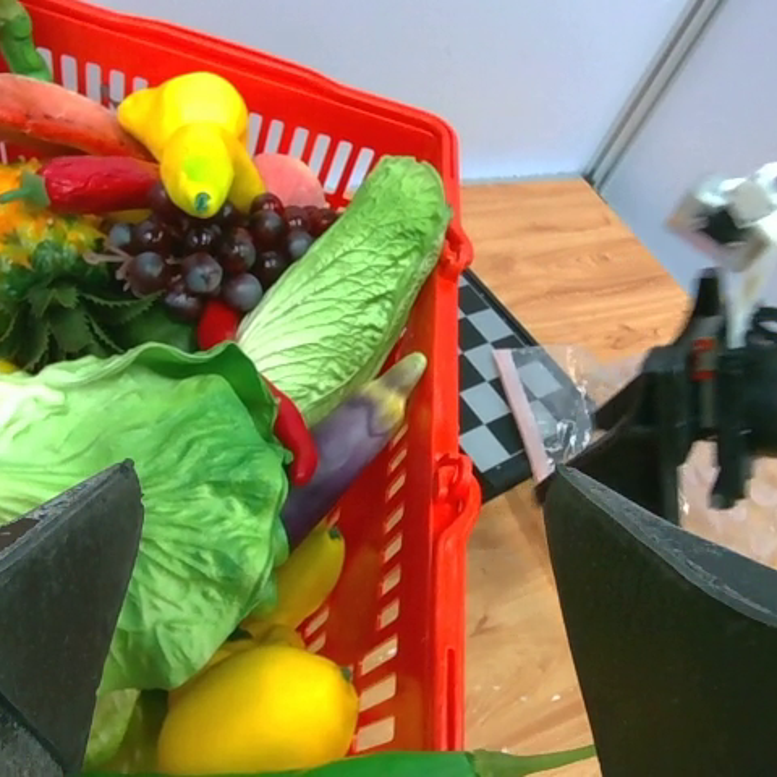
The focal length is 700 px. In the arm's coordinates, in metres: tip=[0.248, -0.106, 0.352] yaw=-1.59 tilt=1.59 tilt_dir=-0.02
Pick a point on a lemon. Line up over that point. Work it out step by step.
Lemon: at (258, 713)
Spot straight below the gripper: (242, 696)
Offset right in the picture ≈ 0.006 m
Offset up in the picture ≈ -0.006 m
Picture right, in the arm's axes = (cos(yaw), sin(yaw)) = (cos(-1.59), sin(-1.59)) = (-0.019, -1.000)
Picture up, in the arm's axes = (-sin(yaw), cos(yaw)) = (1.000, -0.019)
Move = offset right × picture right + offset up × picture up = 0.006 × (-0.019, -1.000) + (-0.006) × (1.000, -0.019) = (-0.006, -0.006) m
Target = tip + move = (0.248, -0.106) + (-0.006, -0.006) = (0.242, -0.112) m
Length of the move = √((-0.006)² + (-0.006)²) = 0.008 m
Lined up already (within 0.02 m)? 0.008 < 0.02, so yes
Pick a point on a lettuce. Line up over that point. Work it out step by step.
Lettuce: at (72, 462)
Spot straight below the gripper: (242, 696)
Offset right in the picture ≈ -0.073 m
Offset up in the picture ≈ 0.054 m
Picture right, in the arm's axes = (cos(yaw), sin(yaw)) = (cos(-1.59), sin(-1.59)) = (-0.019, -1.000)
Picture up, in the arm's axes = (-sin(yaw), cos(yaw)) = (1.000, -0.019)
Move = offset right × picture right + offset up × picture up = -0.073 × (-0.019, -1.000) + 0.054 × (1.000, -0.019) = (0.055, 0.072) m
Target = tip + move = (0.248, -0.106) + (0.055, 0.072) = (0.303, -0.034) m
Length of the move = √(0.055² + 0.072²) = 0.091 m
Lined up already (within 0.02 m)? 0.091 ≥ 0.02, so no
